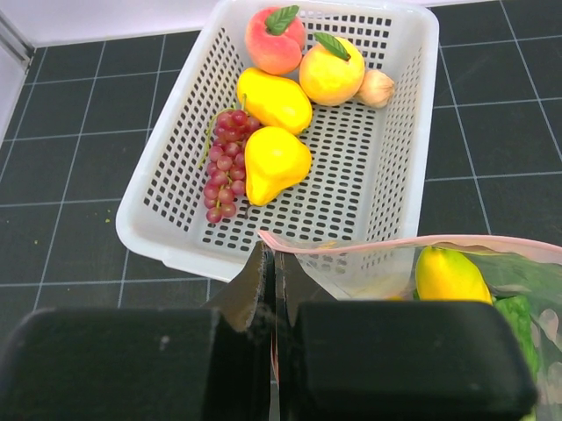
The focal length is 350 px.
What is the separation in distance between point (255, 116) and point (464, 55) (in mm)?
312

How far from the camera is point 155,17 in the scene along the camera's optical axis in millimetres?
555

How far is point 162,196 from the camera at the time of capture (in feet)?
1.161

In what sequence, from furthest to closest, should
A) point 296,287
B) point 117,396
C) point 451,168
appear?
point 451,168, point 296,287, point 117,396

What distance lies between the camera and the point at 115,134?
19.15 inches

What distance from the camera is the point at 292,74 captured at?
0.429m

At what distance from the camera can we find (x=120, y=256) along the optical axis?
0.411 metres

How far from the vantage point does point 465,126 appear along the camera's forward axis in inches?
17.15

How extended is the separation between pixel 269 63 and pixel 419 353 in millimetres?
413

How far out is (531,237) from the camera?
374mm

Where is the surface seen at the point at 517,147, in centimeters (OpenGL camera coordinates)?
(28.9, 7.9, -41.7)

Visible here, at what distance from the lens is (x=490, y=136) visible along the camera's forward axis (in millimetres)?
427

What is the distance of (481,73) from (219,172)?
1.251 ft

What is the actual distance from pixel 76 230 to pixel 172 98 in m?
0.214

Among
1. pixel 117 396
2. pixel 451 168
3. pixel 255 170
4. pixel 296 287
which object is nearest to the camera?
pixel 117 396

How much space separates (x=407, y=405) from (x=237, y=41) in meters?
0.483

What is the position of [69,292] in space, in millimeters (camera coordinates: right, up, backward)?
(-248, -94, -400)

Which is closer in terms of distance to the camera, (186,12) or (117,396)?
(117,396)

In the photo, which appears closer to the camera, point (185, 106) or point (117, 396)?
point (117, 396)

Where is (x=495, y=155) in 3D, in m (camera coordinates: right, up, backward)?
(0.261, 0.069, -0.416)

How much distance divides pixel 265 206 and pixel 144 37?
38.0cm

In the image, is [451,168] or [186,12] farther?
[186,12]

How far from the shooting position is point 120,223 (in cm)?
31.0
